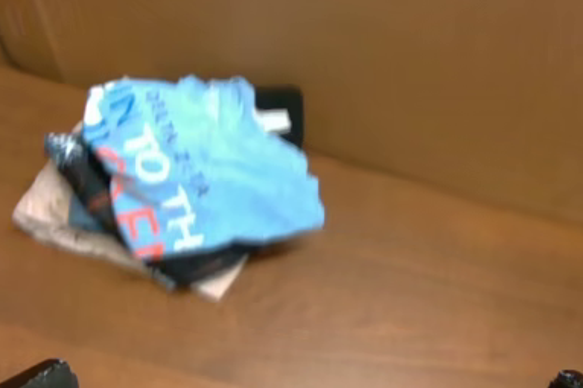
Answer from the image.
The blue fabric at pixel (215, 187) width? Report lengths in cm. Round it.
21 centimeters
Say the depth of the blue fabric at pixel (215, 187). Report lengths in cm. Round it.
54 centimeters
